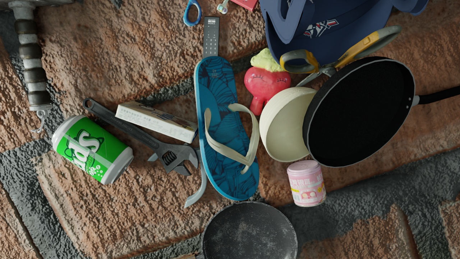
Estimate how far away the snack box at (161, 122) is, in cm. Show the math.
Edge pixels: (117, 106), (196, 135)
True size ≈ 16.3 cm
Apparent size = √((196 - 117)² + (135 - 106)²) = 84 px
Focal length ≈ 330 px
Distance from the camera = focal length · true size / apparent size = 330 · 16.3 / 84 = 64.0 cm
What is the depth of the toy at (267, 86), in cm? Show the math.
Edge pixels: (249, 109), (288, 73)
True size ≈ 10.3 cm
Apparent size = √((288 - 249)² + (109 - 73)²) = 53 px
Distance from the camera = focal length · true size / apparent size = 330 · 10.3 / 53 = 64.1 cm
